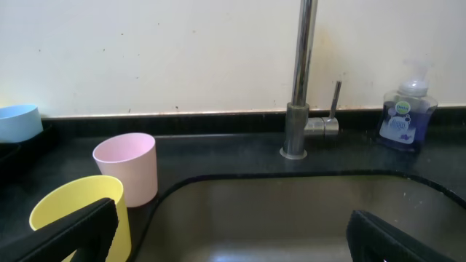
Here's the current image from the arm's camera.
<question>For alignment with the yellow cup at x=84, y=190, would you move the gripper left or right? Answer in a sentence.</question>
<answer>The side of the gripper that the yellow cup at x=84, y=190 is on is the left.</answer>
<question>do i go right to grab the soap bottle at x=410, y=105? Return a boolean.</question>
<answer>true</answer>
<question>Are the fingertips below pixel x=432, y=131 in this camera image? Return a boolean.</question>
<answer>True.</answer>
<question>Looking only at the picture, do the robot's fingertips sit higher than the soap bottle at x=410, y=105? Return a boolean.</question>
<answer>False.</answer>
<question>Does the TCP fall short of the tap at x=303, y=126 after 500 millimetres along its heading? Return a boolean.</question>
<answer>false</answer>
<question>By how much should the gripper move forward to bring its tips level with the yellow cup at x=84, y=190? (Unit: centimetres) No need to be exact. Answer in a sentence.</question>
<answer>Looking down the gripper's axis, the fingertips are behind the yellow cup at x=84, y=190 by 10 centimetres.</answer>
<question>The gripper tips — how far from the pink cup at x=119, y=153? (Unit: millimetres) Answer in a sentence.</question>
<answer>The distance separating the pink cup at x=119, y=153 from the fingertips is 273 millimetres.</answer>
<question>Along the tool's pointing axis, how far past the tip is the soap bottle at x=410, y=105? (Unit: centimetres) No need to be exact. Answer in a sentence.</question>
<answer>Only counting the approach direction, the soap bottle at x=410, y=105 is forward of the fingertip plane by 27 centimetres.</answer>
